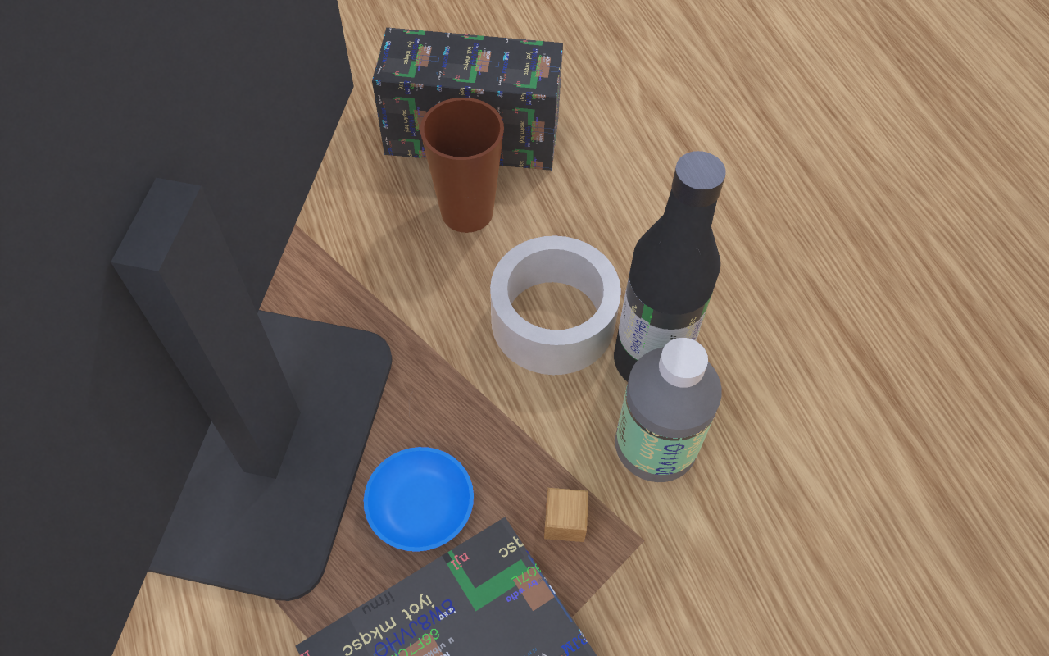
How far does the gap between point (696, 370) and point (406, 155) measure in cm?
38.9

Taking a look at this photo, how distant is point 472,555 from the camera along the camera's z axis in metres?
0.650

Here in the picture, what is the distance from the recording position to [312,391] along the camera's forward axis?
0.726 metres

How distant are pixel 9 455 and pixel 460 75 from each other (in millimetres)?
495

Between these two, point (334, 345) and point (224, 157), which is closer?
point (224, 157)

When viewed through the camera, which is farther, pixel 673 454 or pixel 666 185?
pixel 666 185

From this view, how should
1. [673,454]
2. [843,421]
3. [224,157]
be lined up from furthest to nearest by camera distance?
[843,421] → [673,454] → [224,157]

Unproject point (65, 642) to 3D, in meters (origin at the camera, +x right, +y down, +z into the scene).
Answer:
(-0.240, 0.164, 0.488)

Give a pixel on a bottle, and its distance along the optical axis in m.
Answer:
(673, 265), 0.610 m

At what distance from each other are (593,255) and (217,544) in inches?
14.05

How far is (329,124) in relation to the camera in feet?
2.422

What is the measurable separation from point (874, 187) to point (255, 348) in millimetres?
572

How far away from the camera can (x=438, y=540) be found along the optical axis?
66.3 cm

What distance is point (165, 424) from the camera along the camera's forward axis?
55.4 cm

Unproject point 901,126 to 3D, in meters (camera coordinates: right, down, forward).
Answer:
(0.361, -0.192, 0.893)

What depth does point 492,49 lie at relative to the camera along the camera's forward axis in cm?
80.6

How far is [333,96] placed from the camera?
73.6 cm

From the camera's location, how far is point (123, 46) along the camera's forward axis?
43.9 centimetres
